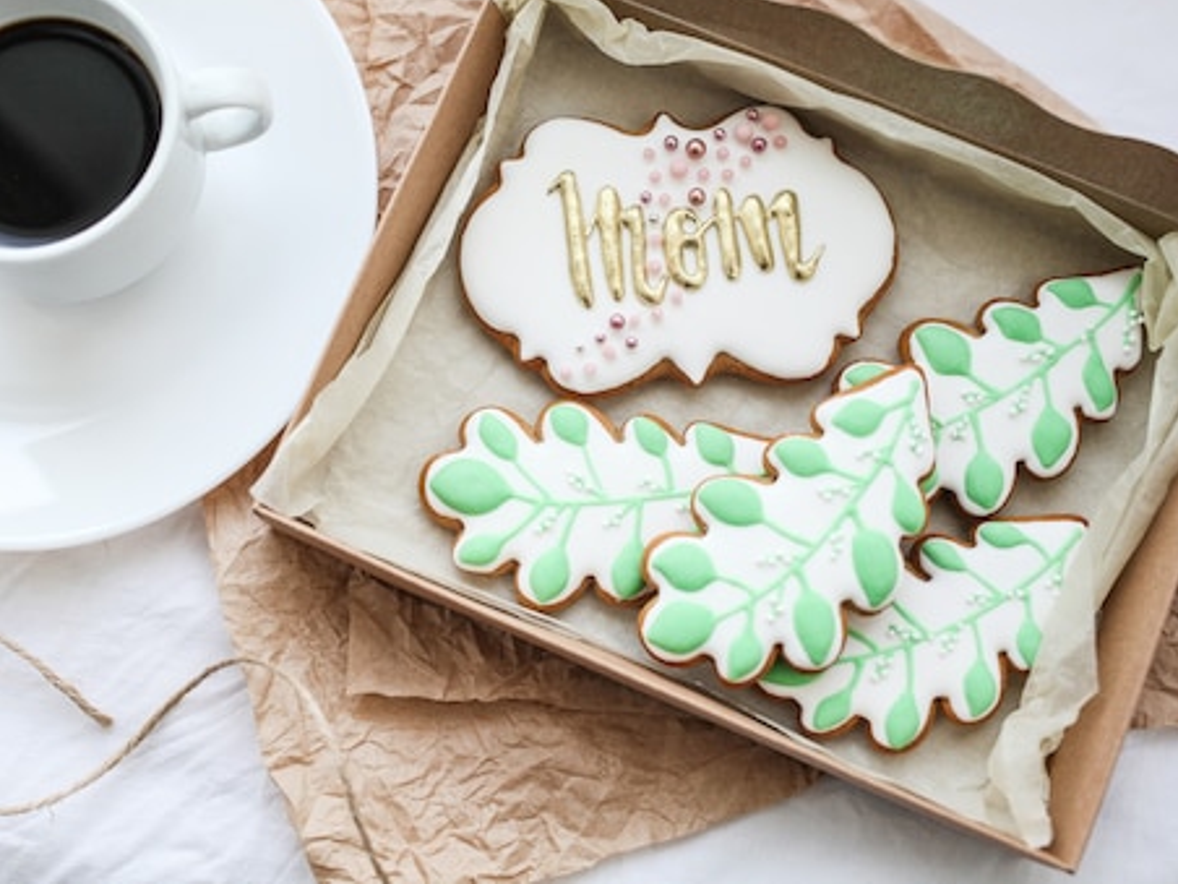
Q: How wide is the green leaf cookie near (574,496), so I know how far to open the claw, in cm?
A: 4.5
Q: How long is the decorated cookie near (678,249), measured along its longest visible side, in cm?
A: 10.3
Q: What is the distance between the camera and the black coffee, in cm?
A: 53.7
